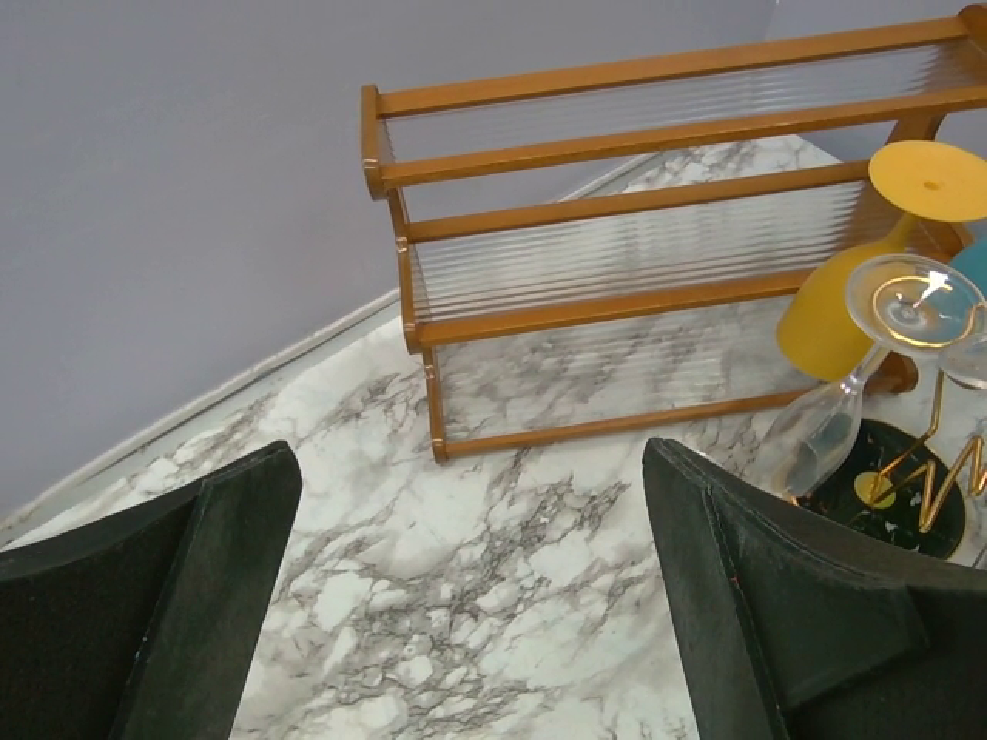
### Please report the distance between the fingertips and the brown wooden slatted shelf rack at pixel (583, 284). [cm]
42.5 centimeters

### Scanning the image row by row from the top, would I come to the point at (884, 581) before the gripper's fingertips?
no

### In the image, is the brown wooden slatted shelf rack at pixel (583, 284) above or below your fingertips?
above

